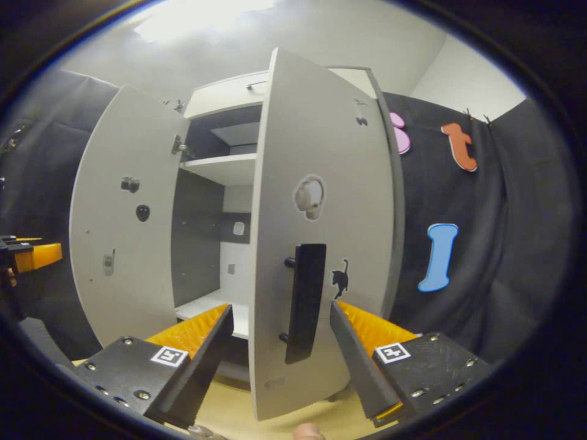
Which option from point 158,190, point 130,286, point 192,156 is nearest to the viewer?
point 130,286

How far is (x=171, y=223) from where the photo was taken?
0.419 m

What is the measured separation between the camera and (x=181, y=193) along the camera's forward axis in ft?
1.480

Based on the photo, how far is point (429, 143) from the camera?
0.553 metres

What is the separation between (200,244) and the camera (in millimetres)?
556

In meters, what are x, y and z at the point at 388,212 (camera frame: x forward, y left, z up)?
(0.280, -0.147, 0.013)

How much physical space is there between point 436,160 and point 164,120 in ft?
2.747

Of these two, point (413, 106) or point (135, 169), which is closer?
point (135, 169)

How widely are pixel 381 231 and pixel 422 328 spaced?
2.195 ft

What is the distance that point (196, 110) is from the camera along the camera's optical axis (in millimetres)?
395

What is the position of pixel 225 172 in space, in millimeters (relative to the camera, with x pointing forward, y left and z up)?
(505, 183, 149)

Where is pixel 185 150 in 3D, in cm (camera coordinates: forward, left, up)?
(42.0, 27.1, 20.4)

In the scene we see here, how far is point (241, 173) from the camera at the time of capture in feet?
1.683

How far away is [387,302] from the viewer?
274 mm

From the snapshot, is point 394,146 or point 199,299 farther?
point 199,299

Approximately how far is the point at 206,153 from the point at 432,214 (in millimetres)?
758

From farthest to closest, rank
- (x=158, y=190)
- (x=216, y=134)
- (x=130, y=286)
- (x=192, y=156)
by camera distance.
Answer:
(x=216, y=134) → (x=192, y=156) → (x=158, y=190) → (x=130, y=286)

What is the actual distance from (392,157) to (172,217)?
1.635 feet

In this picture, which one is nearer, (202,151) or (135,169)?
(135,169)

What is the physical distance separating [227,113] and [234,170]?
0.176m

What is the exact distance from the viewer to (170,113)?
333 millimetres

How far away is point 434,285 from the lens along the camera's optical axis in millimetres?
545

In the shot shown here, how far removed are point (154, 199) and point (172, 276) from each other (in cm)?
23.0
